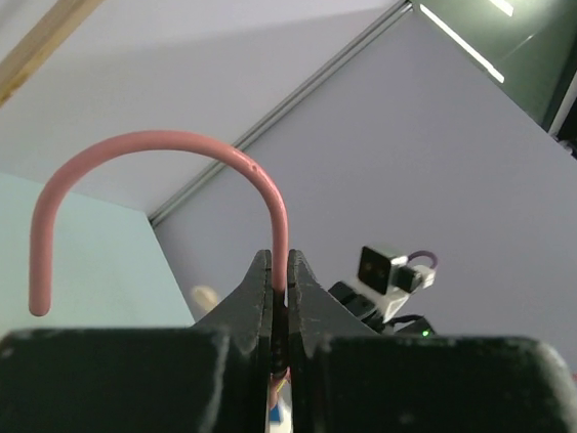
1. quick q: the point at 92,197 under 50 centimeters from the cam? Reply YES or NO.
NO
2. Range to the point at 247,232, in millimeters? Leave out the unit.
1127
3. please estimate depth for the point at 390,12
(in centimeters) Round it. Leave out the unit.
107
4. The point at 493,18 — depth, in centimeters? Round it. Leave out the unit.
172
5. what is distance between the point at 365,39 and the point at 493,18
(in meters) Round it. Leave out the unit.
1.00
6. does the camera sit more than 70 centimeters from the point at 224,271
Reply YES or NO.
YES
